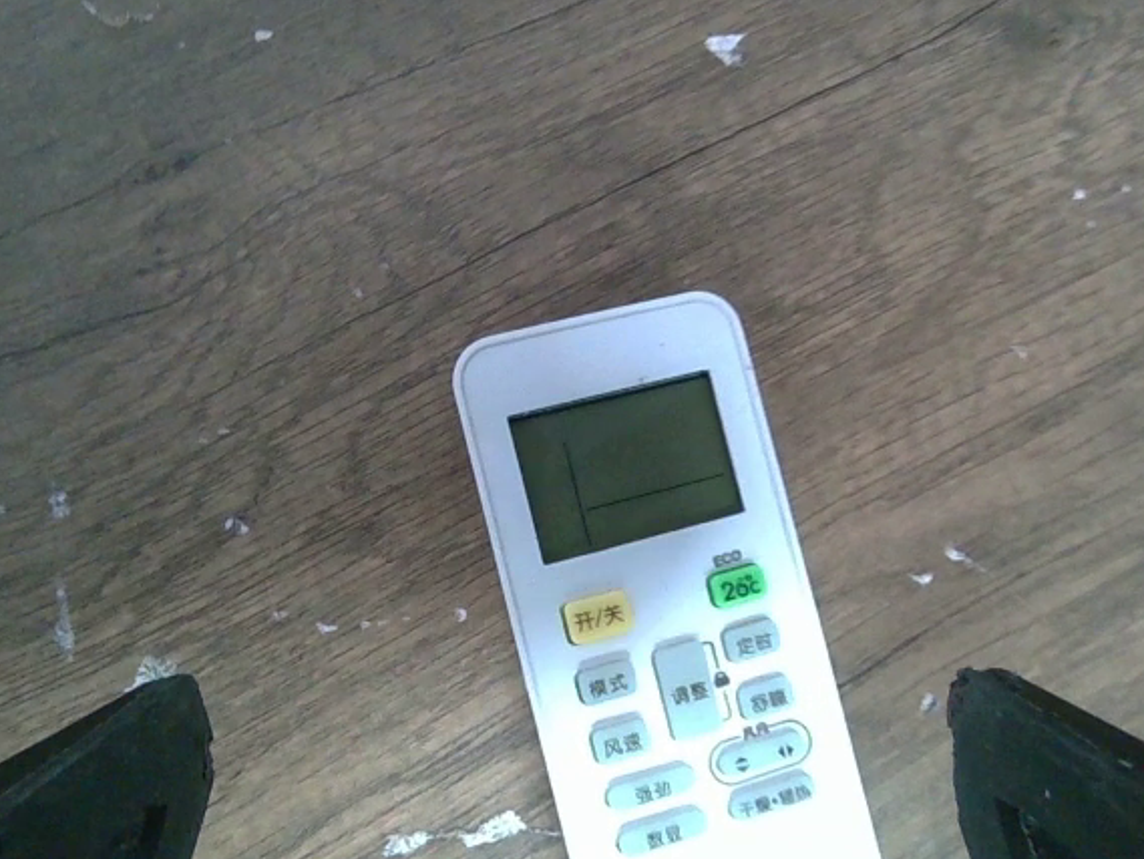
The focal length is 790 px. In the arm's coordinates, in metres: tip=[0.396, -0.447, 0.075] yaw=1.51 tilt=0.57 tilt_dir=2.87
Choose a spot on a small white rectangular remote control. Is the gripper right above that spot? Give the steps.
Small white rectangular remote control: pixel (668, 628)
Going straight down, the gripper lands at: (543, 664)
Offset right in the image ~ 0.023 m
Offset up in the image ~ 0.005 m
Image right, in the arm's axes = (cos(yaw), sin(yaw)) = (cos(1.51), sin(1.51)) = (0.061, 0.998)
Image up, in the arm's axes = (-sin(yaw), cos(yaw)) = (-0.998, 0.061)
Move = offset right * image right + offset up * image up = 0.023 * (0.061, 0.998) + 0.005 * (-0.998, 0.061) = (-0.004, 0.023) m
Target = tip + move = (0.396, -0.447) + (-0.004, 0.023) = (0.392, -0.424) m
Distance to move = sqrt((-0.004)**2 + 0.023**2) = 0.023 m
Lined up (within 0.02 m)? 0.023 >= 0.02, so no
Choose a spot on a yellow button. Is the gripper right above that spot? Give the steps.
Yellow button: pixel (600, 616)
Going straight down, the gripper lands at: (543, 664)
Offset right in the image ~ 0.010 m
Offset up in the image ~ 0.009 m
Image right, in the arm's axes = (cos(yaw), sin(yaw)) = (cos(1.51), sin(1.51)) = (0.061, 0.998)
Image up, in the arm's axes = (-sin(yaw), cos(yaw)) = (-0.998, 0.061)
Move = offset right * image right + offset up * image up = 0.010 * (0.061, 0.998) + 0.009 * (-0.998, 0.061) = (-0.008, 0.011) m
Target = tip + move = (0.396, -0.447) + (-0.008, 0.011) = (0.388, -0.436) m
Distance to move = sqrt((-0.008)**2 + 0.011**2) = 0.014 m
Lined up (within 0.02 m)? 0.014 < 0.02, so yes
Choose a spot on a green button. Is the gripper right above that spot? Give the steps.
Green button: pixel (734, 586)
Going straight down, the gripper lands at: (543, 664)
Offset right in the image ~ 0.034 m
Offset up in the image ~ 0.013 m
Image right, in the arm's axes = (cos(yaw), sin(yaw)) = (cos(1.51), sin(1.51)) = (0.061, 0.998)
Image up, in the arm's axes = (-sin(yaw), cos(yaw)) = (-0.998, 0.061)
Move = offset right * image right + offset up * image up = 0.034 * (0.061, 0.998) + 0.013 * (-0.998, 0.061) = (-0.011, 0.035) m
Target = tip + move = (0.396, -0.447) + (-0.011, 0.035) = (0.385, -0.412) m
Distance to move = sqrt((-0.011)**2 + 0.035**2) = 0.037 m
Lined up (within 0.02 m)? 0.037 >= 0.02, so no
